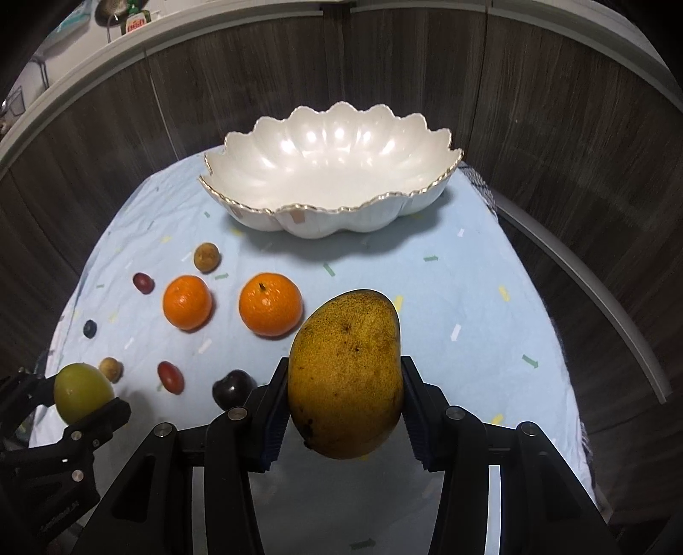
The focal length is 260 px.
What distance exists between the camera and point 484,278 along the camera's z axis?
208 millimetres

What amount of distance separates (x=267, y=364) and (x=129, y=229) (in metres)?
0.319

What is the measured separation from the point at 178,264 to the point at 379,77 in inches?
21.16

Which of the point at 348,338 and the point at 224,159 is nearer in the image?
the point at 348,338

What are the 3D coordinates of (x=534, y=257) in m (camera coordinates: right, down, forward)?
(0.325, -0.063, 0.365)

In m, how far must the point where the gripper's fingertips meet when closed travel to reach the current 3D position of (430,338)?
0.081

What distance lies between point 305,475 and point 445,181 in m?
0.238

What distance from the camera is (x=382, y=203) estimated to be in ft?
0.574

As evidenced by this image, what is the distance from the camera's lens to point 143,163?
0.391 metres

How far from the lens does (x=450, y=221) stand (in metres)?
0.253

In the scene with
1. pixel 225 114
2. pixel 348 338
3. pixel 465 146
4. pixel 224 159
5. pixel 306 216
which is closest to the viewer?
pixel 348 338

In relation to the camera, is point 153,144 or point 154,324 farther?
point 153,144

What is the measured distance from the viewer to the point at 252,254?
0.795ft

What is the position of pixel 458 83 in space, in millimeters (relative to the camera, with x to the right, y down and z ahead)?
(186, -346, 298)

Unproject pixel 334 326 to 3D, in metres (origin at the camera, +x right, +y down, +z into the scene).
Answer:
(-0.004, 0.013, 0.103)

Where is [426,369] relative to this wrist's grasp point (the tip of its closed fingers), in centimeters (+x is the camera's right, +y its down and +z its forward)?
(5.4, 1.5, 3.9)

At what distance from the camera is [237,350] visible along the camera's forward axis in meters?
0.184

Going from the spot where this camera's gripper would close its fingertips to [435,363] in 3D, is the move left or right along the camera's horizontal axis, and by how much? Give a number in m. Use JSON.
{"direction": "right", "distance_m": 0.061}

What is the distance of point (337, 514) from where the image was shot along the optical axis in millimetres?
116

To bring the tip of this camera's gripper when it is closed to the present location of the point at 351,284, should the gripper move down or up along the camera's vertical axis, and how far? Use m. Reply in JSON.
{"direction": "up", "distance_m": 0.044}

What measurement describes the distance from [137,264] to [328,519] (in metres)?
0.323

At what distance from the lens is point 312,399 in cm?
8.6

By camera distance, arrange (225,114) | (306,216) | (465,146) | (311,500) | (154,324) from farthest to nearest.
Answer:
(225,114) > (465,146) > (154,324) > (306,216) > (311,500)

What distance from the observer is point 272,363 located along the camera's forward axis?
0.583 ft

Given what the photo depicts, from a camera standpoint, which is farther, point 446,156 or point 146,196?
point 146,196

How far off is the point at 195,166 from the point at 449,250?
437mm

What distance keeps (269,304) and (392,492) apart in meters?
0.145
